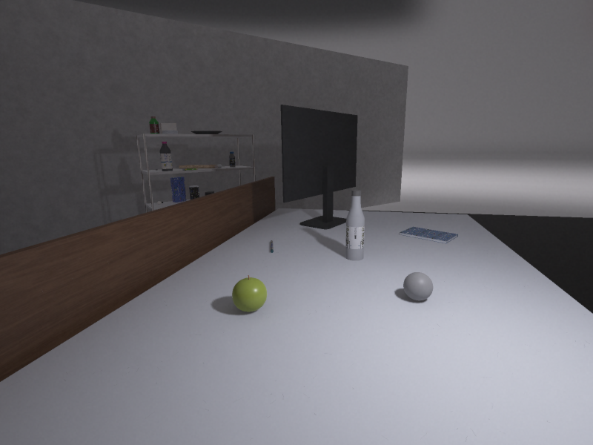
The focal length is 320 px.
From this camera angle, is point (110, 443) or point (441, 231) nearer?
point (110, 443)

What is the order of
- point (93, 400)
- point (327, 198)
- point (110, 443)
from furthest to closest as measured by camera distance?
1. point (327, 198)
2. point (93, 400)
3. point (110, 443)

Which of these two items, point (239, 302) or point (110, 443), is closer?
point (110, 443)

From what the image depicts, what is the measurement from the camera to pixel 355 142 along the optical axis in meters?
1.702

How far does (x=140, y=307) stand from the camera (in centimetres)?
76.3

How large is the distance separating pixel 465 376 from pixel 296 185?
0.964m

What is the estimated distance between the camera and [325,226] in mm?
1461

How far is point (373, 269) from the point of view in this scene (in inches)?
38.25

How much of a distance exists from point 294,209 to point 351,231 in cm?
91.9

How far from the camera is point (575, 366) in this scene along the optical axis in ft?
1.768

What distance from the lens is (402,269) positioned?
0.968 meters

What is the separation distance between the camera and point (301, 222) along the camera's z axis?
153.9cm

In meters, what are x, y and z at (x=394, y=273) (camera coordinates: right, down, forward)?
(0.293, 0.151, 0.941)

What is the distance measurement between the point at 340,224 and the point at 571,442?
116.7cm

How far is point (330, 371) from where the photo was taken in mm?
536

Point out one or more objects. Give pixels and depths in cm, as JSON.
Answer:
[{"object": "ball", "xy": [418, 286], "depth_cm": 74.2}, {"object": "monitor", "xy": [318, 158], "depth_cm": 144.9}, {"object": "bottle", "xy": [355, 228], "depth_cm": 102.3}, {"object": "book", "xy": [429, 234], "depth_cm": 130.1}]

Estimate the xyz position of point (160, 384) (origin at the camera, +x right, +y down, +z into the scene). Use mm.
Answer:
(-221, 263, 512)

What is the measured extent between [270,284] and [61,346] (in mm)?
471
